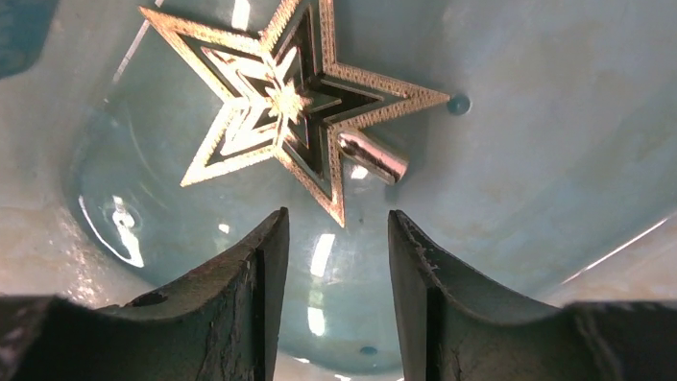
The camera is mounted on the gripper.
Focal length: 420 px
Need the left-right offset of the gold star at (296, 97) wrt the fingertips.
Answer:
1.3 cm to the left
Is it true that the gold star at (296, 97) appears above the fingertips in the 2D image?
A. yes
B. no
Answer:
A.
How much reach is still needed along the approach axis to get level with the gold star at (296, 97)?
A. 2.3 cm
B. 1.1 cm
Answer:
A.
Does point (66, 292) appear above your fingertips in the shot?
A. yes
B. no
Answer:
B.
